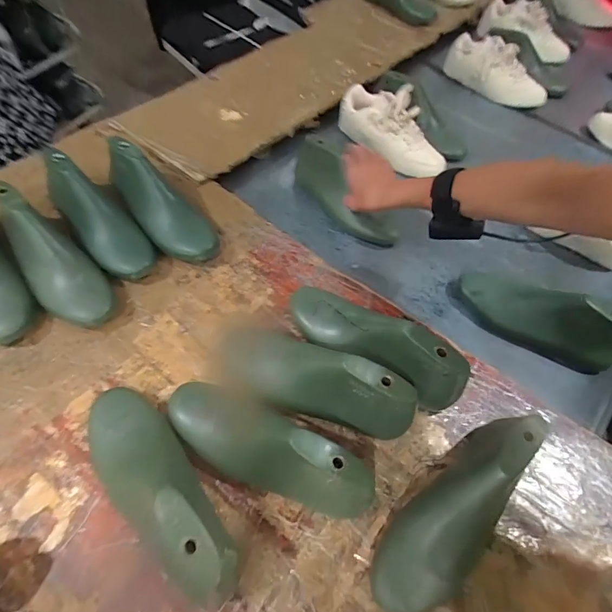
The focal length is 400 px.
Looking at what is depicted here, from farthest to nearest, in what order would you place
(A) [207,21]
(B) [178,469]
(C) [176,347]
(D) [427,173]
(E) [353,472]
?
(A) [207,21]
(D) [427,173]
(C) [176,347]
(B) [178,469]
(E) [353,472]

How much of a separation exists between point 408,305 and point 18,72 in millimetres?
966

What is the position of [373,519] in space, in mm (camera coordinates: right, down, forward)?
(75, 236, 444)

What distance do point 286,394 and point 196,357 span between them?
0.136 m

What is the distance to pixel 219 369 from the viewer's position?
52.6 cm

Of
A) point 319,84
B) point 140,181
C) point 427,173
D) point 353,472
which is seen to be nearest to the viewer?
point 353,472

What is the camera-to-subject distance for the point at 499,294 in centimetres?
61.5

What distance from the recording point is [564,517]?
45.8 centimetres

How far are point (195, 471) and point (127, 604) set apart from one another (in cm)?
13.2

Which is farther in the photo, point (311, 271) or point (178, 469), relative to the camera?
point (311, 271)

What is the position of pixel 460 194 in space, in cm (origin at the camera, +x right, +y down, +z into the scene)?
(18.8, -13.6, 48.7)

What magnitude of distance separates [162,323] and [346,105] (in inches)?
22.27

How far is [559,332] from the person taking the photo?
59.5 cm

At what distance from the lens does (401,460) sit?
48.4cm

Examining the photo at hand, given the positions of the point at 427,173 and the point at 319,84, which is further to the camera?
the point at 319,84

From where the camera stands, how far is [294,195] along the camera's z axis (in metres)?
0.719

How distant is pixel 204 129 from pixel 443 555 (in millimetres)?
780

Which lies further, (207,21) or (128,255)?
(207,21)

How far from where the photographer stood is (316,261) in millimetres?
633

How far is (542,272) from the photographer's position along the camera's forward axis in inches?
27.05

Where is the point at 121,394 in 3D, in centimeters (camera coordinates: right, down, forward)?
(-21.6, 10.3, 47.1)

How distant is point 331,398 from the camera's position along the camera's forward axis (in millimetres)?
462

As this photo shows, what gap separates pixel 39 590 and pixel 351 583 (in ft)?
1.002
